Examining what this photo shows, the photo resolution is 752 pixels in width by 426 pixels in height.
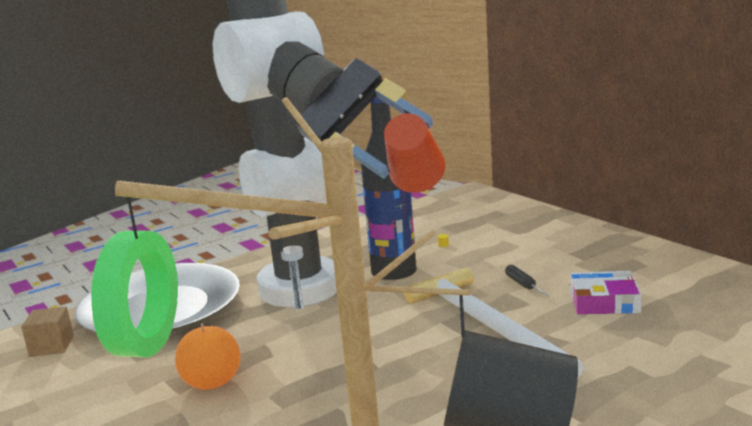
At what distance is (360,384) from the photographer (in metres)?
0.737

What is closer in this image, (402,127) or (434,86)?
(402,127)

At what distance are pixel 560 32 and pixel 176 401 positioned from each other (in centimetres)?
97.0

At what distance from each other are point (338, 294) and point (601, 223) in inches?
33.69

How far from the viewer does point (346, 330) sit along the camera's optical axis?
0.721 m

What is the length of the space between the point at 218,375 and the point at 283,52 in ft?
1.333

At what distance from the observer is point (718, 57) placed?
125.3 centimetres

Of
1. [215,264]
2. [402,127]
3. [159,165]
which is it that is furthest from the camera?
[159,165]

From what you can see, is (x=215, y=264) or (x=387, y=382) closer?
(x=387, y=382)

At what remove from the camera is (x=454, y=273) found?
1.231 m

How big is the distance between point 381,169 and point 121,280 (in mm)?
353

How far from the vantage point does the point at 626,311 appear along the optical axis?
44.00 inches

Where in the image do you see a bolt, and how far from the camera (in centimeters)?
(293, 256), 52.5 centimeters

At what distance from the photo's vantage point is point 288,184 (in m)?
1.168

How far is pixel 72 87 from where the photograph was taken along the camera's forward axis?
409.0 centimetres

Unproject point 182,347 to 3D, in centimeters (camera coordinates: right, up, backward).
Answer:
(-24.2, -16.8, -100.1)

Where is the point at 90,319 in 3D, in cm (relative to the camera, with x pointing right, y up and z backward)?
(-43.0, -16.1, -121.1)

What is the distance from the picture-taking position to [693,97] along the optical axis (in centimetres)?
130.8
